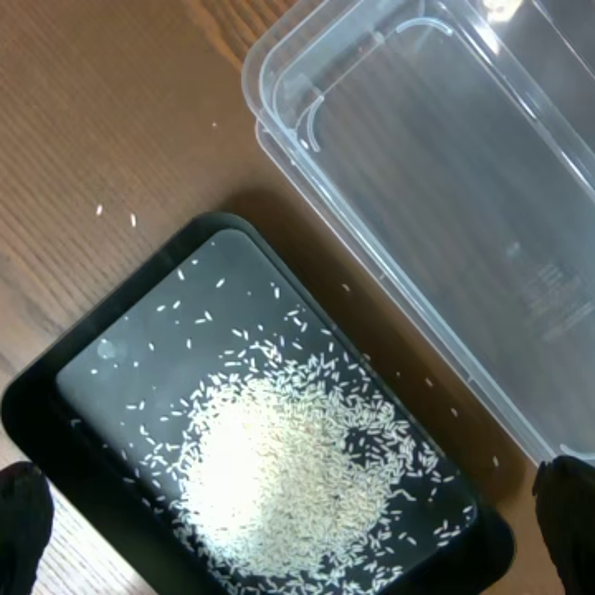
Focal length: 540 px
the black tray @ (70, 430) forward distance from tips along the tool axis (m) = 0.202
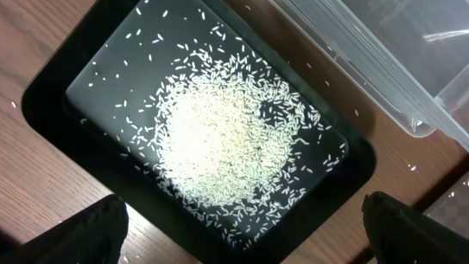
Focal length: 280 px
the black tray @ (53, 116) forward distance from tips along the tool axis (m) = 0.160
